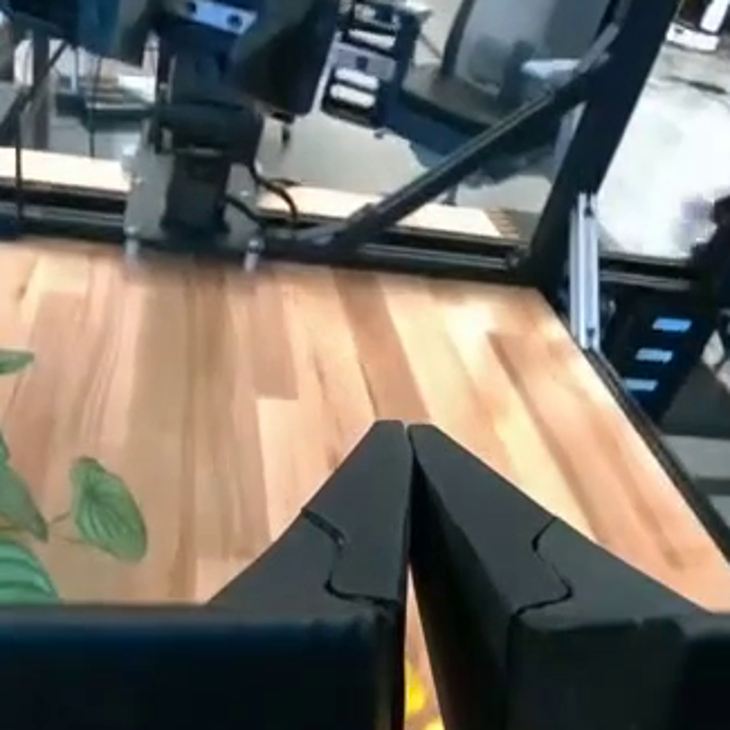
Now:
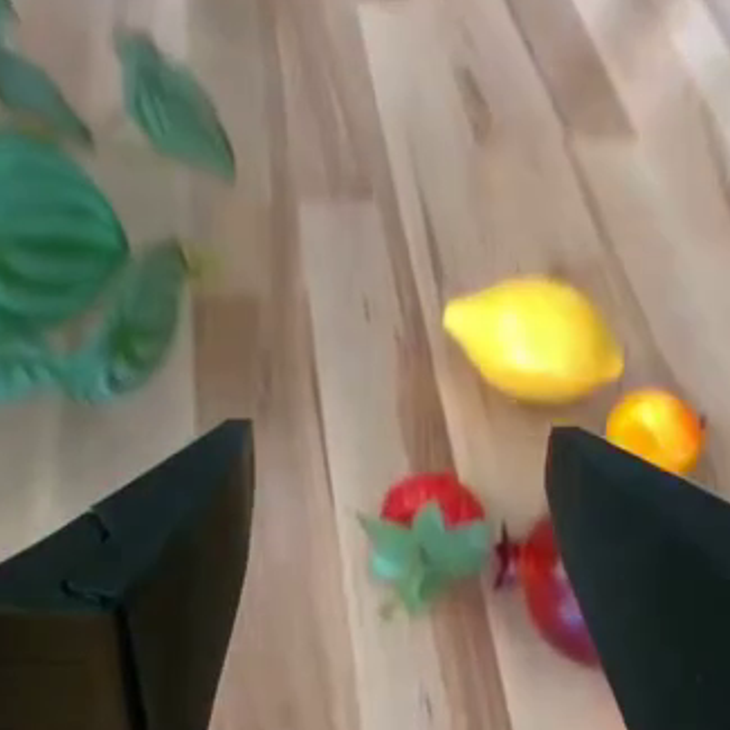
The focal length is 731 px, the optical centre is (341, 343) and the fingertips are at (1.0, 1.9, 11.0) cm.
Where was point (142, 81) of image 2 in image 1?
[85, 497]
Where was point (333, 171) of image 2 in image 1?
[226, 536]
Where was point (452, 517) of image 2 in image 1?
out of view
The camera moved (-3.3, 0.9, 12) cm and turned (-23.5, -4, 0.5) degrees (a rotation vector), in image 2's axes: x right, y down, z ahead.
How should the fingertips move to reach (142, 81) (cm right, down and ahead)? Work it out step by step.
Match in image 1: (85, 497)
Lens distortion: small
With the camera's turn undone = (85, 497) rotated by (23.5, 4, -0.5) degrees = (142, 195)
Parallax in y = 195 - 81 = 114 px
Pixels from centre = 195 - 343 = -148 px
Depth = (focal length * move down - pixels from centre * move ahead) / parallax = (731 * 0.9 - (-148) * 12) / 114 = (657.9 - (-1776)) / 114 = 2433.9 / 114 = 21.4 cm
Right of the camera = (x - centre x) * depth / focal length = (142 - 341) * 21.4 / 731 = -5.8 cm
Down from the camera = (y - centre y) * depth / focal length = (81 - 343) * 21.4 / 731 = -7.7 cm
Offset = (right, down, depth) - fingertips = (-5.8, -7.7, 21.4) - (1.0, 1.9, 11.0) = (-6.8, -9.6, 10.4) cm
Between the fingers? no
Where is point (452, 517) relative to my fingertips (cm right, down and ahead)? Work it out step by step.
Match in image 1: out of view, so can't triangulate
Depth by eye: about 21.1 cm
Right of the camera = (x - centre x) * depth / focal length = (452 - 341) * 21.1 / 731 = 3.2 cm
Down from the camera = (y - centre y) * depth / focal length = (517 - 343) * 21.1 / 731 = 5.0 cm
Offset = (right, down, depth) - fingertips = (3.2, 5.0, 21.1) - (1.0, 1.9, 11.0) = (2.2, 3.1, 10.1) cm
Between the fingers? no
